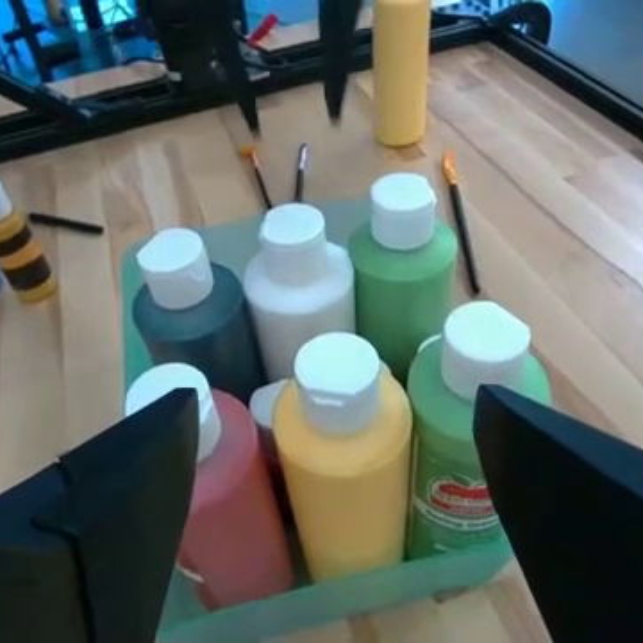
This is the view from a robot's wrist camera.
If the image were flipped top-to-bottom, would the green bottle located at 402,247 lie to the left or right of the white cap located at 174,259? Format: JSON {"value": "right"}
If this photo were rotated 90 degrees counterclockwise, would the white cap located at 174,259 be above or below the green bottle located at 402,247? Format: JSON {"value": "below"}
